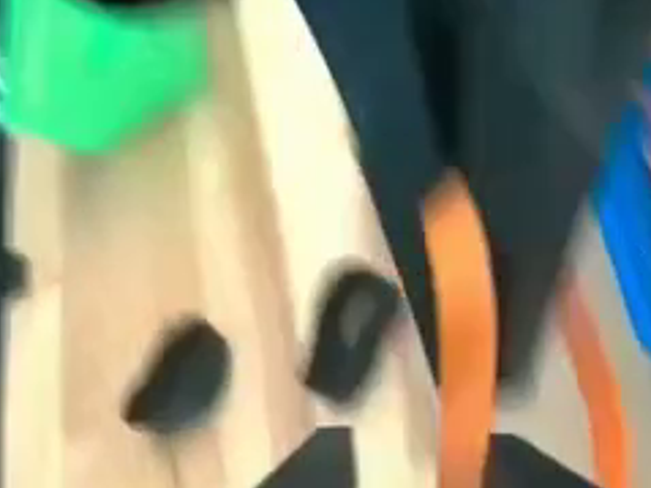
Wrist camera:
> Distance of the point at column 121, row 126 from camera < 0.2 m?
no
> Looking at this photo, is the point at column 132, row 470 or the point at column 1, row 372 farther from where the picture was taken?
the point at column 1, row 372
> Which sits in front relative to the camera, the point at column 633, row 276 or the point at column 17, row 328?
the point at column 633, row 276
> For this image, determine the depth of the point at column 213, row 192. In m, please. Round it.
~0.44 m
